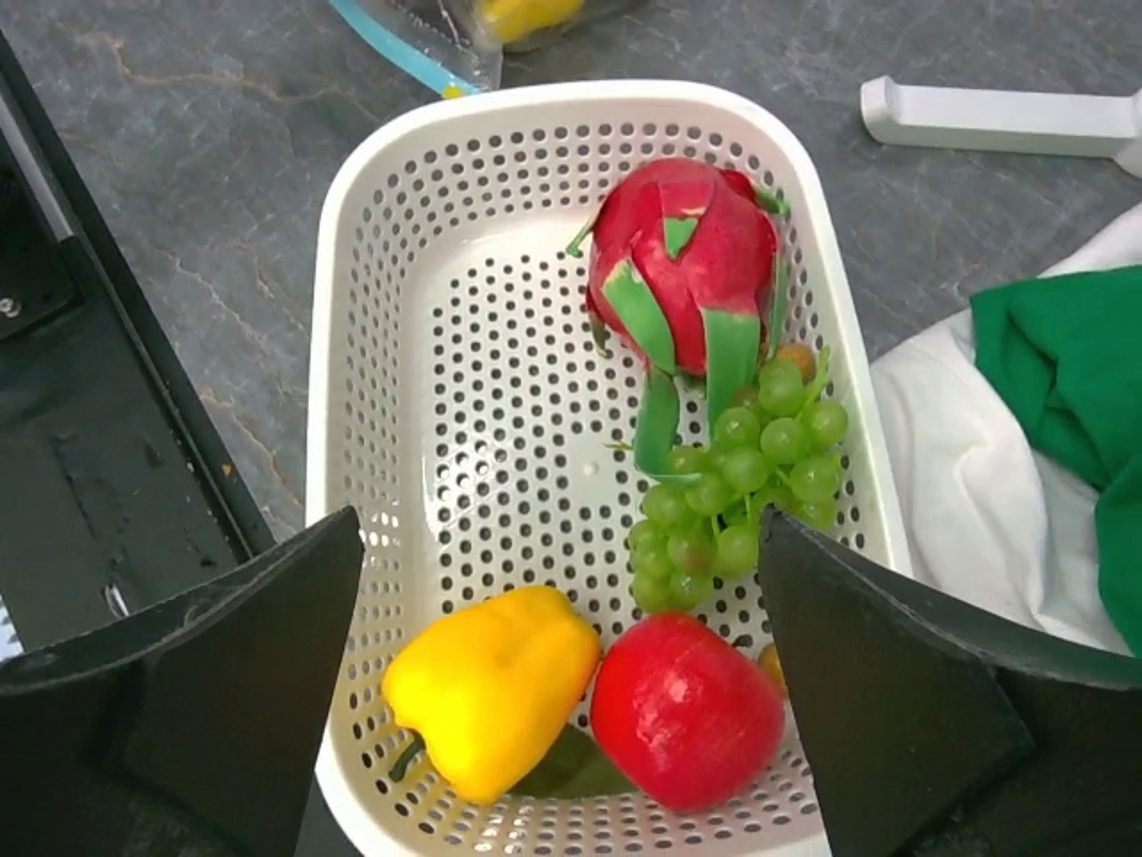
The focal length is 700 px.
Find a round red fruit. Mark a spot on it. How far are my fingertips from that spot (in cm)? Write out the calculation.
Where the fingertips would meet: pixel (558, 527), depth ≈ 14.9 cm
Round red fruit: pixel (687, 713), depth ≈ 27.4 cm
Forward = object depth - fingertip depth = 27.4 - 14.9 = 12.5 cm
Right of the fingertips ≈ 4.9 cm
Down from the fingertips ≈ 9.1 cm
Total distance = √(forward² + right² + down²) = √(12.5² + 4.9² + 9.1²) = 16.2 cm
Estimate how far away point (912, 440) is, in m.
0.36
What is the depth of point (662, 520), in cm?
29.6
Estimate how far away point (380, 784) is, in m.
0.28
